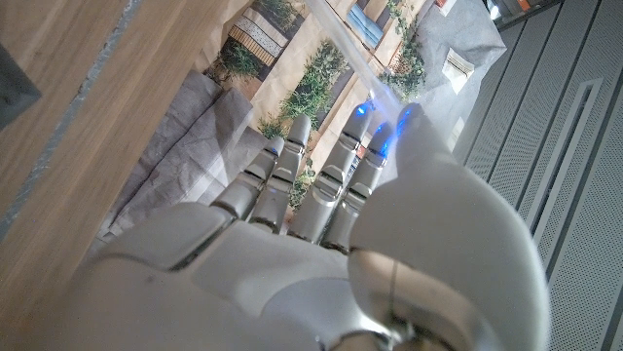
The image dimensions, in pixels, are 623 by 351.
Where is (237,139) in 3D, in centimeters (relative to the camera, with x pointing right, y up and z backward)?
(-20.6, 10.5, -56.9)

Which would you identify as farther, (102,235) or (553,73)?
(553,73)

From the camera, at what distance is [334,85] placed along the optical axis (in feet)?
2.08

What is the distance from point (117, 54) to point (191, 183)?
0.31 meters

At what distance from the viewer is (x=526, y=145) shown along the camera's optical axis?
4.165 feet

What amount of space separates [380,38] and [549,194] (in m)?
1.16

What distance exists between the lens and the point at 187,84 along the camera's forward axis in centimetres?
52.8

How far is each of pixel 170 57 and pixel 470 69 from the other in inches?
36.16

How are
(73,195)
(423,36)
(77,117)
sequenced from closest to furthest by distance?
(77,117) → (73,195) → (423,36)

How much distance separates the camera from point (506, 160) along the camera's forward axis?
52.22 inches

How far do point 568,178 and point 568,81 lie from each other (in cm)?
58.5

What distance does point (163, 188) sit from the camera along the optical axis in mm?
527

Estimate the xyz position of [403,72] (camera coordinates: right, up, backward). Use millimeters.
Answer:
(282, 326, -692)

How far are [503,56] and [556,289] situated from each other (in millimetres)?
1598

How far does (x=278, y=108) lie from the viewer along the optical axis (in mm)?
579

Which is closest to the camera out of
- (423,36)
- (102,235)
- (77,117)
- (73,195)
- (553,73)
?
(77,117)

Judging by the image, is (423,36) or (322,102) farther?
(423,36)

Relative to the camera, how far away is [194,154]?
1.804 feet

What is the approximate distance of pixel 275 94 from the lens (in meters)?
0.57

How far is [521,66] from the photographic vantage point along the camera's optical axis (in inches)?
59.98

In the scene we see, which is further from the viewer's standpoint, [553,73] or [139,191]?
[553,73]

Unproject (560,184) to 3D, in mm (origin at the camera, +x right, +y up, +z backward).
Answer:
(1203, -8, -1062)

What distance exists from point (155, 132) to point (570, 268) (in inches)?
62.38
